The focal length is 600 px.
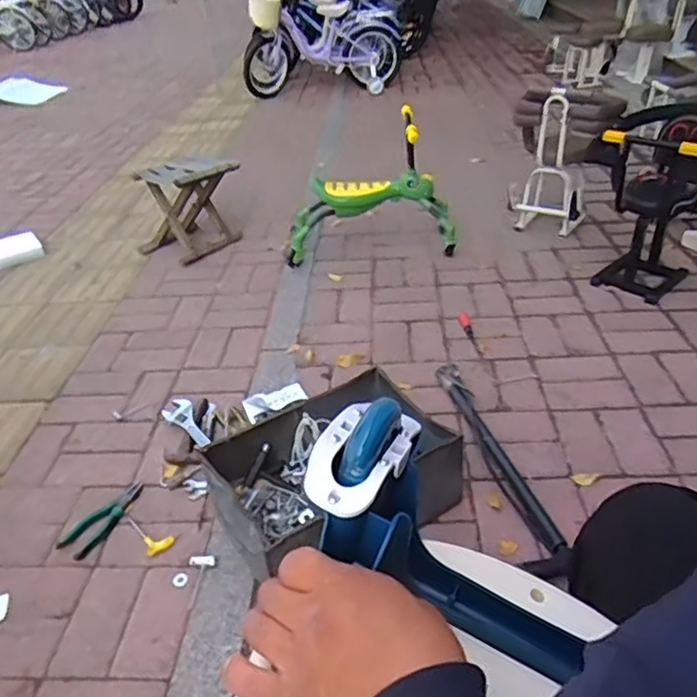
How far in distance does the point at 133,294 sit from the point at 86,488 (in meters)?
0.802

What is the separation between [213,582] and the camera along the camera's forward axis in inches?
40.66

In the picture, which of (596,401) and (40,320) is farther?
(40,320)

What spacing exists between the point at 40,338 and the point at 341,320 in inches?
34.30

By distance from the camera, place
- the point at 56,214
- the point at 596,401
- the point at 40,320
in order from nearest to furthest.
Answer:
the point at 596,401 → the point at 40,320 → the point at 56,214

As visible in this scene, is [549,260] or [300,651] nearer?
[300,651]

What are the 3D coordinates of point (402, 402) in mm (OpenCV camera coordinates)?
(108, 108, 1207)

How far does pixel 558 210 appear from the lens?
1982mm

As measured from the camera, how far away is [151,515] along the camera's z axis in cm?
120.1

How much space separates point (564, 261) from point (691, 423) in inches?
29.27

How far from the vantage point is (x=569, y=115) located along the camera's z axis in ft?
5.747

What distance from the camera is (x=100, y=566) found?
1.070 meters

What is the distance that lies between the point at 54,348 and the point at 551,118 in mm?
1589

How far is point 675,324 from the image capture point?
1.531 metres

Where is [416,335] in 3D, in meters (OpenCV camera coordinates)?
(0.178, -0.034, 1.581)

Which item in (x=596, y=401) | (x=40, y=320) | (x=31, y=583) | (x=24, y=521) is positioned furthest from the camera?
(x=40, y=320)

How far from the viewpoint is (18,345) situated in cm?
171.9

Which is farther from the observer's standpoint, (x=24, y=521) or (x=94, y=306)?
(x=94, y=306)

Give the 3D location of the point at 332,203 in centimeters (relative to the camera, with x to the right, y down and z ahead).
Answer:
(-5.0, -45.7, 189.4)

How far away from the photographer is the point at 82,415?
140.7 cm

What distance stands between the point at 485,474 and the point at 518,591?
741 mm

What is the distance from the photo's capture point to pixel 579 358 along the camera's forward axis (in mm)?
1452

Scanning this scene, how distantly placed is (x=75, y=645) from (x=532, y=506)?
80.3cm
